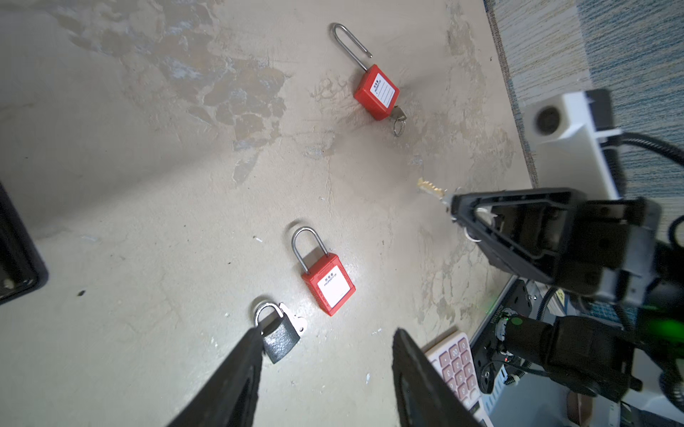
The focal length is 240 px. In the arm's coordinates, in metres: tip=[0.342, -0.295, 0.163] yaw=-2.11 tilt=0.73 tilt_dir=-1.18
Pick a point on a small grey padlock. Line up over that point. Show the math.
Small grey padlock: pixel (281, 334)
Where the gripper would land: (250, 279)
Offset right in the picture: about 0.028 m
Offset up in the picture: about -0.049 m
Picture right, in the arm's axes = (cos(yaw), sin(yaw)) = (cos(-2.11), sin(-2.11)) = (-0.513, -0.858)
Picture up, in the arm's axes = (-sin(yaw), cos(yaw)) = (0.858, -0.513)
Move = offset right * picture right + offset up * picture up = 0.028 * (-0.513, -0.858) + (-0.049) * (0.858, -0.513) = (-0.056, 0.001) m
Goal = tip + move = (0.342, -0.295) + (-0.056, 0.001) = (0.286, -0.294) m
Distance to move = sqrt((-0.056)^2 + 0.001^2) = 0.056 m
Lined up already (within 0.02 m)? 0.056 >= 0.02, so no
